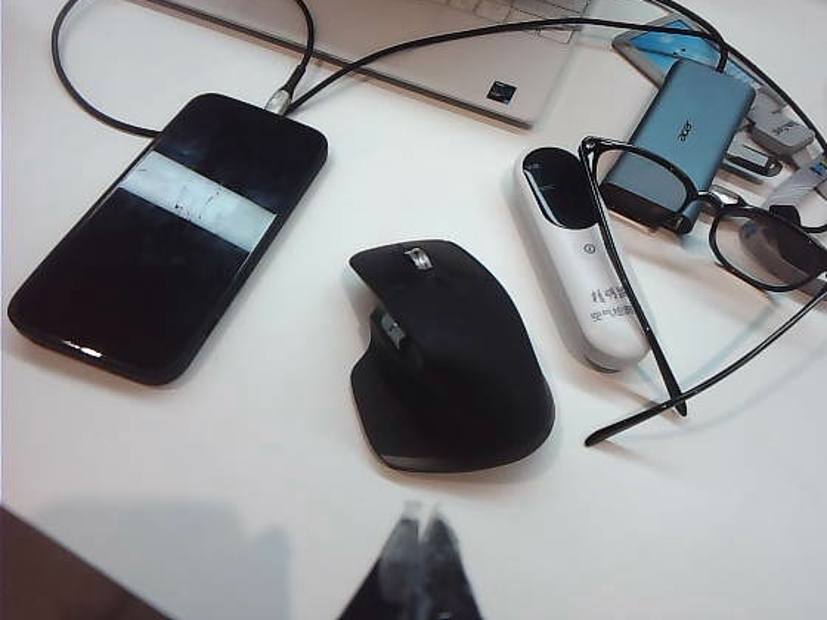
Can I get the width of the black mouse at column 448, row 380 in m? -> about 0.078 metres
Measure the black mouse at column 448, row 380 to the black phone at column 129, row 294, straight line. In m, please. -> about 0.153 metres
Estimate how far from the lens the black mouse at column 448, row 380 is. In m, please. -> about 0.262 metres
